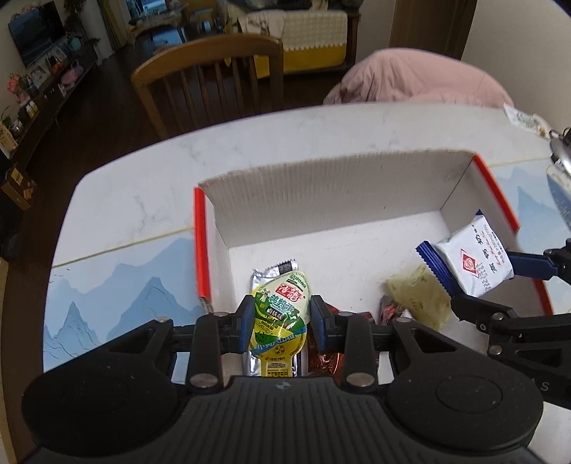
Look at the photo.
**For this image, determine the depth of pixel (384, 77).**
about 0.554m

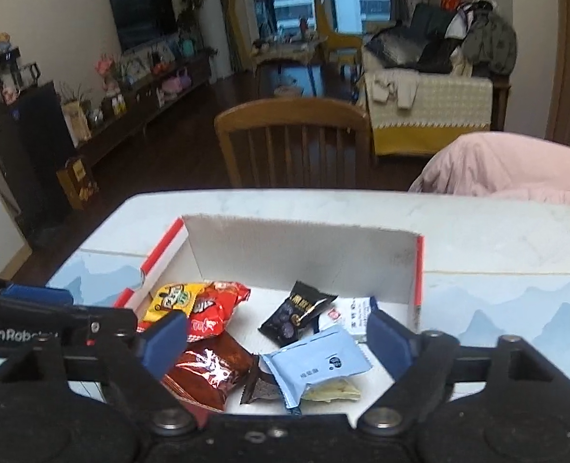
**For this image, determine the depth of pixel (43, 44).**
about 2.028m

